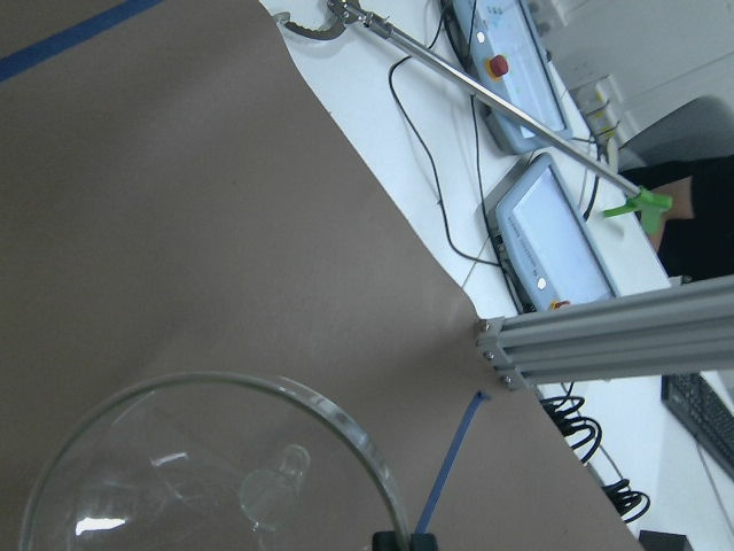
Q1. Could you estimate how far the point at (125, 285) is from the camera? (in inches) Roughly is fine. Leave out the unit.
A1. 12

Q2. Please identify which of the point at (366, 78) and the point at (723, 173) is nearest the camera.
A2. point at (366, 78)

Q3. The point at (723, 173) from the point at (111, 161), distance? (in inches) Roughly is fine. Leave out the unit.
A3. 58

